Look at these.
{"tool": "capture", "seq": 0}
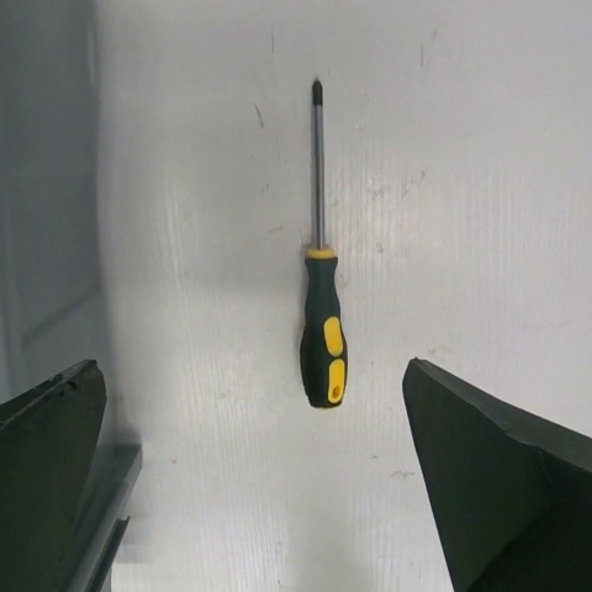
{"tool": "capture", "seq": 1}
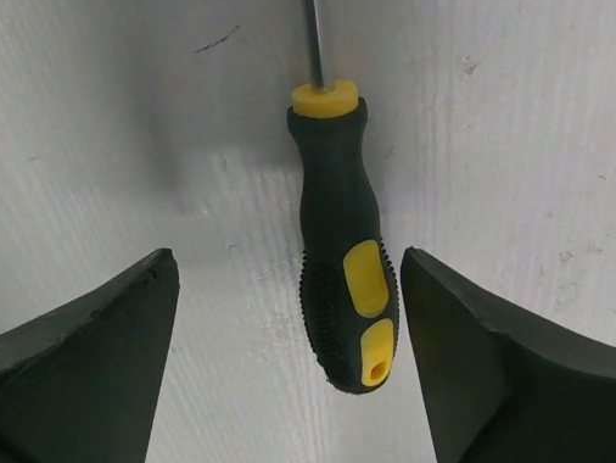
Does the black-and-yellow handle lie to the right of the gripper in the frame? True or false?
True
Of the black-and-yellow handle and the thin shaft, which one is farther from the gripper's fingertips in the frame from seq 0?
The thin shaft
